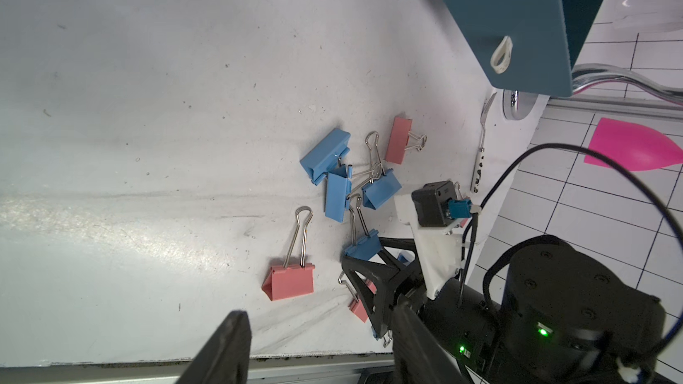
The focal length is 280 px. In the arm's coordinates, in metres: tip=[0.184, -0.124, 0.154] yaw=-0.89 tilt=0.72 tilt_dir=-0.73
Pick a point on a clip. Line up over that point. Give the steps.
Clip: at (331, 149)
Where the gripper would land: (181, 182)
Error right in the picture ~ 0.127 m
Error up in the picture ~ -0.001 m
Picture right, in the arm's axes = (cos(yaw), sin(yaw)) = (cos(-0.89), sin(-0.89)) = (0.629, -0.777)
Picture up, in the arm's axes = (-sin(yaw), cos(yaw)) = (0.777, 0.629)
Move = error right * picture right + error up * picture up = 0.127 * (0.629, -0.777) + (-0.001) * (0.777, 0.629) = (0.079, -0.099) m
Goal = tip + move = (0.184, -0.124) + (0.079, -0.099) = (0.263, -0.223) m
Distance to move = sqrt(0.079**2 + (-0.099)**2) = 0.127 m
Lined up before moving (within 0.02 m)? 0.127 >= 0.02, so no
